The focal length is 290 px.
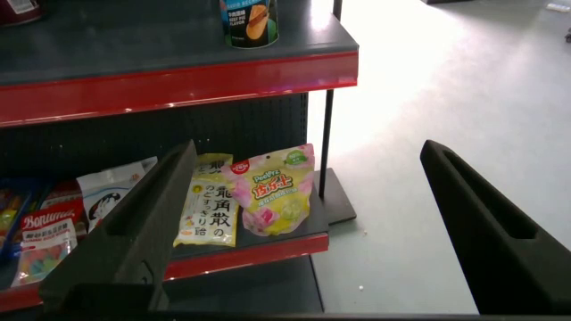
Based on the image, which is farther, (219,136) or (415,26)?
(415,26)

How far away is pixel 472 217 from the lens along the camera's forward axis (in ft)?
0.298

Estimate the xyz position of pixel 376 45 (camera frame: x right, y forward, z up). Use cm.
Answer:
(71.9, 233.2, 91.5)

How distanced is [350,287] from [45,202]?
0.951 meters

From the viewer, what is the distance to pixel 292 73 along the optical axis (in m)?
0.331

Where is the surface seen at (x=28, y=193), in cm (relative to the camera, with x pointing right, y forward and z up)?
(-61.4, 69.4, -8.1)

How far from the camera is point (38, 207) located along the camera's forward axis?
2.236ft

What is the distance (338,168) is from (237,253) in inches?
36.52

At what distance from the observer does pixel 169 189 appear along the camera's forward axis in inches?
3.87

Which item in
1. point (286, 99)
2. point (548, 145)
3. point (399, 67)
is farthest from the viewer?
point (399, 67)

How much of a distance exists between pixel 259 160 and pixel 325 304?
71.8 centimetres

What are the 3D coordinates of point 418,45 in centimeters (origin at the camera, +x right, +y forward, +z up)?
(104.9, 232.4, 91.3)

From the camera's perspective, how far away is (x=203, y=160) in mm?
782

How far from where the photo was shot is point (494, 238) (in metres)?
0.081

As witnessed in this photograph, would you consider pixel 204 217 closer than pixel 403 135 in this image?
Yes

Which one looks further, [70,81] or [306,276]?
[306,276]

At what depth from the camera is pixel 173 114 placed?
0.713m

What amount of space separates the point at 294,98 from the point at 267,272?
1.953ft

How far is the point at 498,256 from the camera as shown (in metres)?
0.079

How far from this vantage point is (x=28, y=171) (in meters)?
0.742

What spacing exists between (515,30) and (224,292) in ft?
9.893

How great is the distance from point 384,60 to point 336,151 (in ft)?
3.380

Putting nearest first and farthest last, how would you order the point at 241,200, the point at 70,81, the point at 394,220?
the point at 70,81 → the point at 241,200 → the point at 394,220
